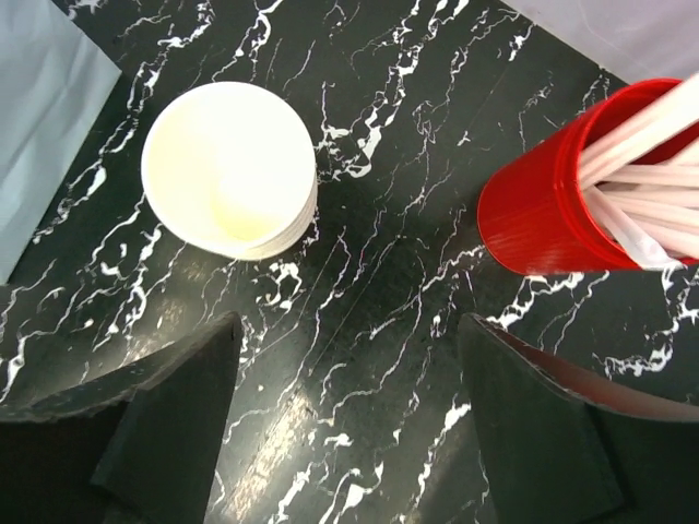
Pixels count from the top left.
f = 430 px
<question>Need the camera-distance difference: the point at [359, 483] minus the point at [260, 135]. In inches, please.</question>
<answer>The offset in depth of the point at [359, 483] relative to the point at [260, 135] is 5.5 inches.</answer>
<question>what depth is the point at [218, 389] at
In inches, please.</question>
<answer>Judging by eye, the point at [218, 389] is 5.0 inches from the camera.</answer>
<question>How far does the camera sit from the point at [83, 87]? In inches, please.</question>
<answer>The distance from the camera to the point at [83, 87] is 13.2 inches.</answer>
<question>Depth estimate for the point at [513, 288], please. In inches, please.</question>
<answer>From the lens, the point at [513, 288] is about 15.0 inches away.</answer>
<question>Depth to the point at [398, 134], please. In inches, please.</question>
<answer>The point at [398, 134] sits 15.0 inches from the camera.</answer>
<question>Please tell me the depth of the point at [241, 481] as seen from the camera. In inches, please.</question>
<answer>The range from the camera to the point at [241, 481] is 14.2 inches.</answer>
